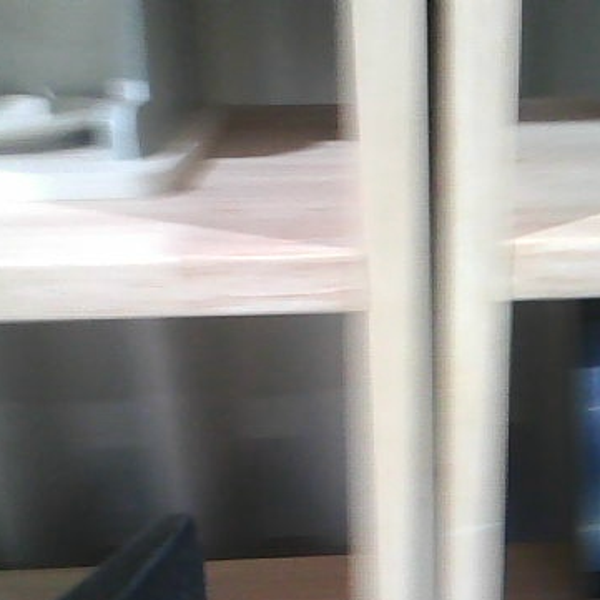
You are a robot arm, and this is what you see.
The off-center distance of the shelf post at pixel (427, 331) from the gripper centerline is 0.5 centimeters to the right.
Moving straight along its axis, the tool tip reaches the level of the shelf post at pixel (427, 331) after 14.6 centimeters.
